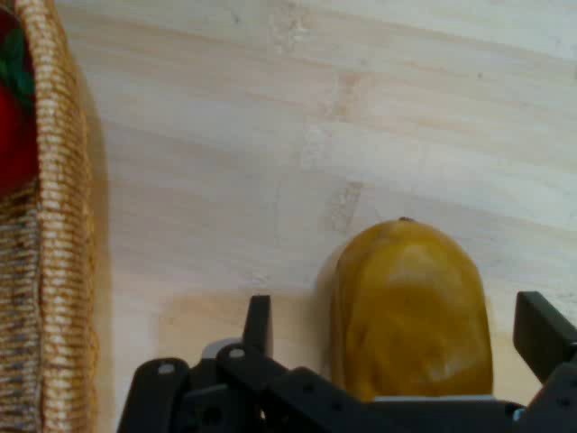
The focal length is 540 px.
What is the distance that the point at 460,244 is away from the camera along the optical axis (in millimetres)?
221

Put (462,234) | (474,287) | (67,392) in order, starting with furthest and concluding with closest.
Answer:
(462,234) > (474,287) > (67,392)

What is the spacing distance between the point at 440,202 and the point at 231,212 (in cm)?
8.7

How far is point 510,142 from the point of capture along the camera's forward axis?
0.747ft

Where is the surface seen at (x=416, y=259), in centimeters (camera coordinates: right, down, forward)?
(4.1, 1.4, 17.8)

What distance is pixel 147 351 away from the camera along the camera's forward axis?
224 millimetres

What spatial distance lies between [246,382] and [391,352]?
0.070 meters

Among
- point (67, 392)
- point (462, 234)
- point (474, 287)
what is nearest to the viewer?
point (67, 392)

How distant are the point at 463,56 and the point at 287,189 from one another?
95 mm

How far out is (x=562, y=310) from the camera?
214 millimetres

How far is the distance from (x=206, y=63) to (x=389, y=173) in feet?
0.315

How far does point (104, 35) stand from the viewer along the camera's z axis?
25.2 centimetres

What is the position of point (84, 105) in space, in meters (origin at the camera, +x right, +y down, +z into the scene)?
(-0.092, -0.050, 0.247)

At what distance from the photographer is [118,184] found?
0.783ft

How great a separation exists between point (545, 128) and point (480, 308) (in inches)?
3.66

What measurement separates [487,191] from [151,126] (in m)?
0.146

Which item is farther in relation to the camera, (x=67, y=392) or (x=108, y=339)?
(x=108, y=339)

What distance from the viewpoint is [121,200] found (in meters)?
0.237

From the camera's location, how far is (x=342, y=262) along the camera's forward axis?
0.196 meters

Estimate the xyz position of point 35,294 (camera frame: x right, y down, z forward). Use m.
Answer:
(-0.103, 0.032, 0.224)

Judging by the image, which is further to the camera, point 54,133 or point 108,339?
point 108,339

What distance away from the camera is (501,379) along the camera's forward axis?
21.2 centimetres

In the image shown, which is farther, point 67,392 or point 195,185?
point 195,185
